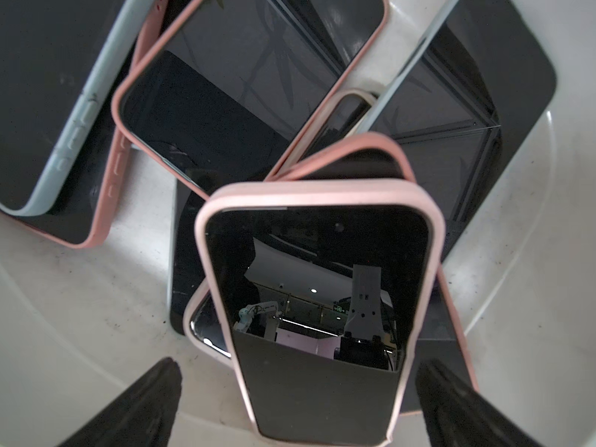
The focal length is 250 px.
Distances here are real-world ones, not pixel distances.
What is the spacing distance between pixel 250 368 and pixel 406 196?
95 millimetres

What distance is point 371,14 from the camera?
14.3 cm

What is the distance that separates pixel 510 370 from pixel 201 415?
0.17 m

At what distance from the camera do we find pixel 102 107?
0.13 meters

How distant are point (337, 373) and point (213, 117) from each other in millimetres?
125

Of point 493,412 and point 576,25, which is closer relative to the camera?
point 493,412

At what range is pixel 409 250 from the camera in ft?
0.26

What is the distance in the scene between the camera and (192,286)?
0.15 metres

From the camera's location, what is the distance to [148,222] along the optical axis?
0.518 ft

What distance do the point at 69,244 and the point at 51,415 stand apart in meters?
0.07

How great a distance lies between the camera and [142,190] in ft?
0.51

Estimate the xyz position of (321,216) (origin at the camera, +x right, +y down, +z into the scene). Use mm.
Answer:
(7, -2, 75)

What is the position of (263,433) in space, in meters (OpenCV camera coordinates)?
(-0.020, 0.114, 0.145)

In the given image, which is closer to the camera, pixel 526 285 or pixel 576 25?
pixel 576 25

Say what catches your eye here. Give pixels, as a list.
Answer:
- pink-cased phone (317, 309)

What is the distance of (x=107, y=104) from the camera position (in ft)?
0.42

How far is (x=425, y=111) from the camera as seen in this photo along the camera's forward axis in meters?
0.11

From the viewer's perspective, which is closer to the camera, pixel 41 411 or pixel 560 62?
pixel 41 411
